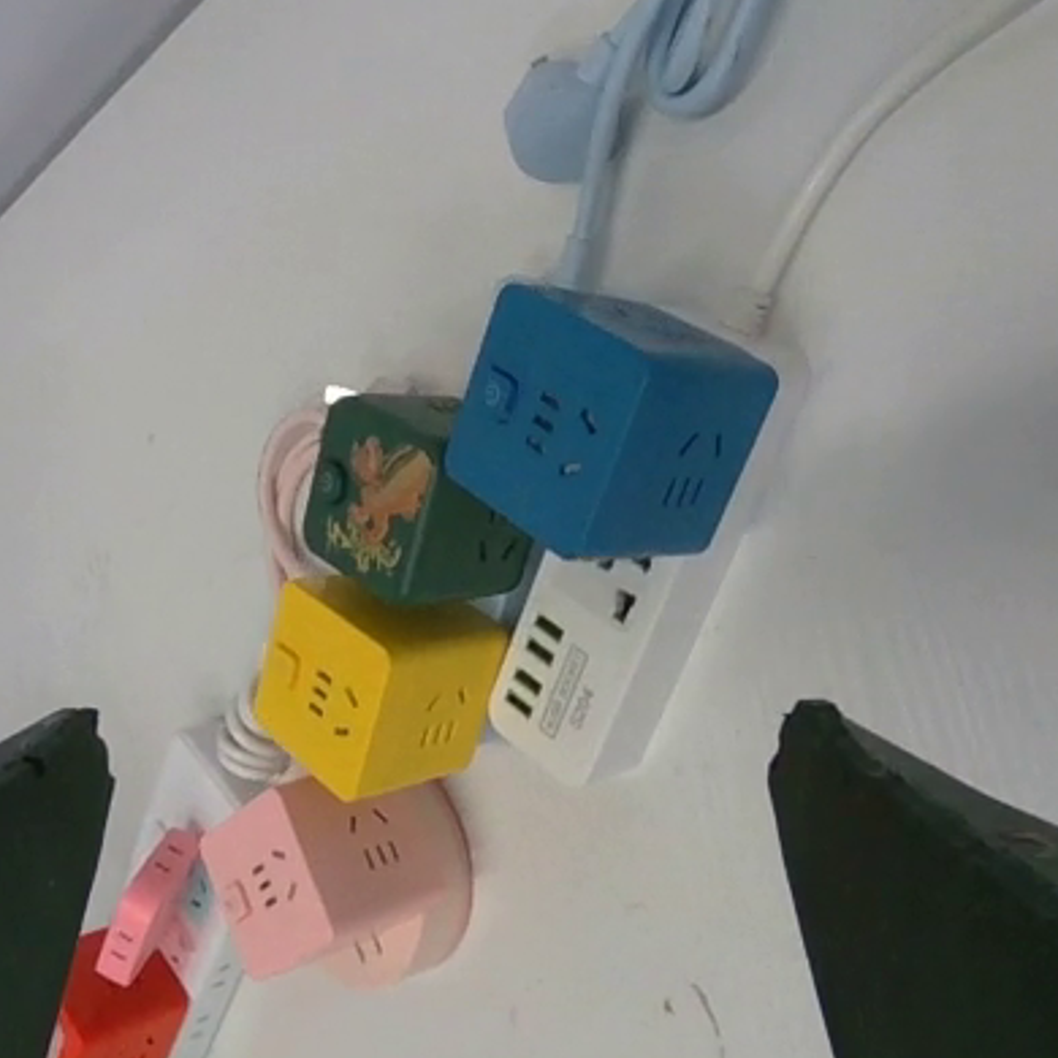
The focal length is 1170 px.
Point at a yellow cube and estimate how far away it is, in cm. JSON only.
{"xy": [378, 671], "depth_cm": 37.6}
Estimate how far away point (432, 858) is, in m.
0.45
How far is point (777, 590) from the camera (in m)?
0.37
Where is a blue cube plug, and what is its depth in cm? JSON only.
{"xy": [619, 400], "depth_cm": 29.5}
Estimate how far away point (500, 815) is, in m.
0.46
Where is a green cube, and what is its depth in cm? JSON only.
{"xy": [402, 530], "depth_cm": 36.2}
